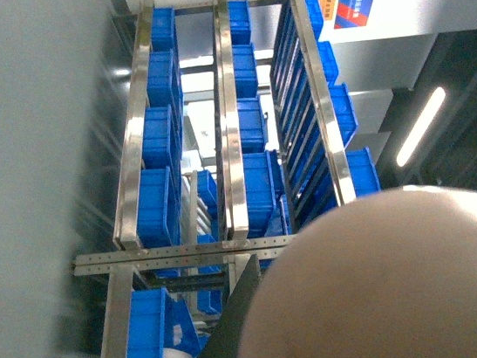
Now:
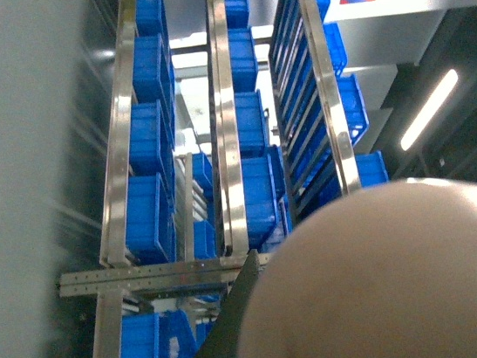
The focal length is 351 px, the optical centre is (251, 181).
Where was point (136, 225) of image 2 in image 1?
[146, 210]
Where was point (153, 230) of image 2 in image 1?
[162, 215]
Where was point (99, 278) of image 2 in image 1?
[111, 259]
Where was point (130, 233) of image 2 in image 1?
[141, 217]
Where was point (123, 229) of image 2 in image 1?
[135, 213]
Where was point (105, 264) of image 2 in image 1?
[117, 244]
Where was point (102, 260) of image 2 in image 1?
[115, 240]
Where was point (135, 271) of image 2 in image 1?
[144, 253]
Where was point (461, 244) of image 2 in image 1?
on the gripper
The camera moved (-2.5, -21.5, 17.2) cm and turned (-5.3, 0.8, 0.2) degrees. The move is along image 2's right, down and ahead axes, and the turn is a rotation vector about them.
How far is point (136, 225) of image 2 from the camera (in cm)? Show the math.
Match in image 1: (146, 210)
Lens distortion: small
Corrected for the turn = (146, 210) rotated by (5.3, -0.8, -0.2) degrees = (141, 178)
Shift in y = 178 - 225 = -47 px
Pixels from centre = 178 - 181 = -3 px
Depth = (focal length * move down - pixels from centre * move ahead) / shift = (351 * (-21.5) - (-3) * 17.2) / (-47) = (-7546.5 - (-51.6)) / (-47) = -7494.9 / (-47) = 159.5 cm
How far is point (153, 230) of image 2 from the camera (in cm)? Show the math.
Match in image 1: (162, 215)
Lens distortion: small
Corrected for the turn = (162, 215) rotated by (5.3, -0.8, -0.2) degrees = (157, 183)
Shift in y = 183 - 230 = -47 px
Pixels from centre = 183 - 181 = 2 px
Depth = (focal length * move down - pixels from centre * move ahead) / shift = (351 * (-21.5) - 2 * 17.2) / (-47) = (-7546.5 - 34.4) / (-47) = -7580.9 / (-47) = 161.3 cm
